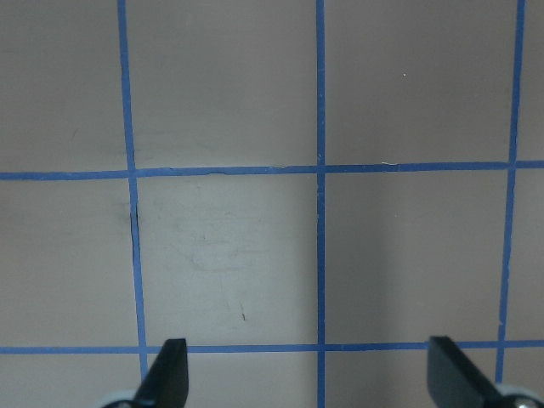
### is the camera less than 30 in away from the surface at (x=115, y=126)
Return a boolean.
True

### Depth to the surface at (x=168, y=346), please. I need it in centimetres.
Maybe 13.9 cm.

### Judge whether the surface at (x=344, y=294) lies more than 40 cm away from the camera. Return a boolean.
True

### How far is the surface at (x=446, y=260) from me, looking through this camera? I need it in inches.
20.1 in, roughly.

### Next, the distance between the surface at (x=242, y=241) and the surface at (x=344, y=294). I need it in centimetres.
About 15.1 cm.

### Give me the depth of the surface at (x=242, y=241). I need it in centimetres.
51.1 cm.

